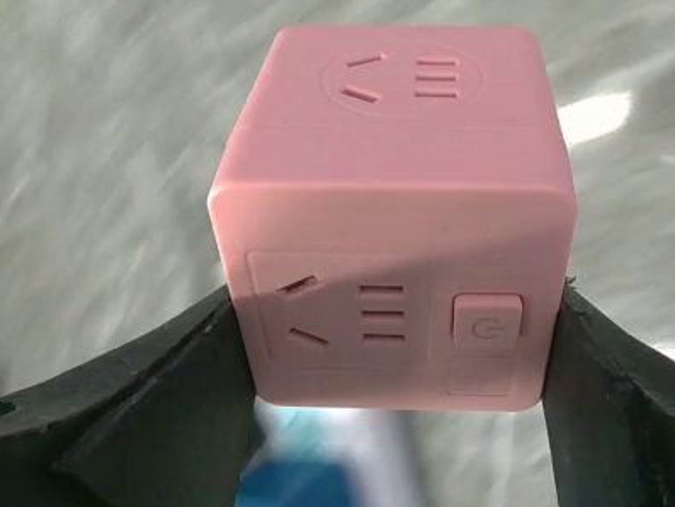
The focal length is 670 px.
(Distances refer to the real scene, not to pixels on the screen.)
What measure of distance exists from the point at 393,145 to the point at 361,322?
3.3 cm

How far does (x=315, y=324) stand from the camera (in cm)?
12.4

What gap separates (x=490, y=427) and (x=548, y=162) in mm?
283

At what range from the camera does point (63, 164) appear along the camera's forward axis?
553 mm

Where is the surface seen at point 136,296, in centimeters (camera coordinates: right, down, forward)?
(-15.0, 3.2, 53.3)

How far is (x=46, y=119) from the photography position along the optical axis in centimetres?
55.5

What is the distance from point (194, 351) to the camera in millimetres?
110

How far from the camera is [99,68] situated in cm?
49.8

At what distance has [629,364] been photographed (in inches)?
3.54

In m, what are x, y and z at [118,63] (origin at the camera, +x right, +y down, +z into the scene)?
(-0.153, -0.134, 0.483)

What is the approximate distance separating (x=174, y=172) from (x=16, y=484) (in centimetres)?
42.1

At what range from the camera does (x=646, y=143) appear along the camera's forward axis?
27.5cm

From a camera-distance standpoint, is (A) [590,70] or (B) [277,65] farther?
(A) [590,70]

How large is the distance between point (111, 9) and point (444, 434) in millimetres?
361

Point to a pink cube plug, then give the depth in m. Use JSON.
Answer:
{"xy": [393, 213], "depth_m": 0.106}

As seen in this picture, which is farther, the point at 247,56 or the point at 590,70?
the point at 247,56

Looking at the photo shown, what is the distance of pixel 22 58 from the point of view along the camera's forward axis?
0.556 meters

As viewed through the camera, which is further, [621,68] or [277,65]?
[621,68]
